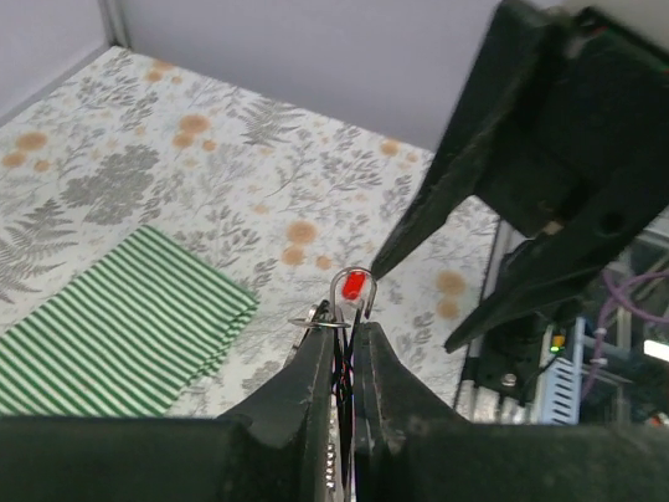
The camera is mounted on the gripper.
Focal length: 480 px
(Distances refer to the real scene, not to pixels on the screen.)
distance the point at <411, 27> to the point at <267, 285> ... 42.5 centimeters
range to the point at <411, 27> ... 70.0 centimeters
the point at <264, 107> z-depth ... 79.4 centimeters
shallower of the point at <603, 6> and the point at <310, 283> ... The point at <603, 6>
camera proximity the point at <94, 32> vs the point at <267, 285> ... The point at <267, 285>
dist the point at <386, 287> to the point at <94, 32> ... 68.8 centimeters
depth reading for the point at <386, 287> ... 59.7 centimeters
